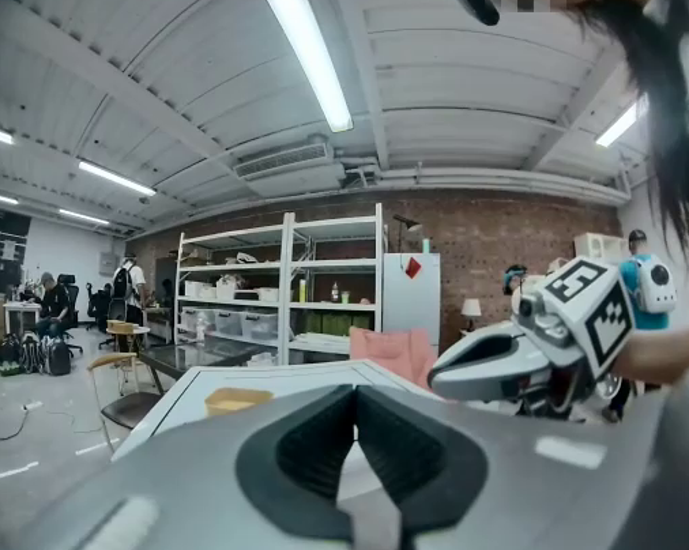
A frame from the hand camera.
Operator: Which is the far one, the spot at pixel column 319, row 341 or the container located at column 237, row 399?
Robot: The spot at pixel column 319, row 341.
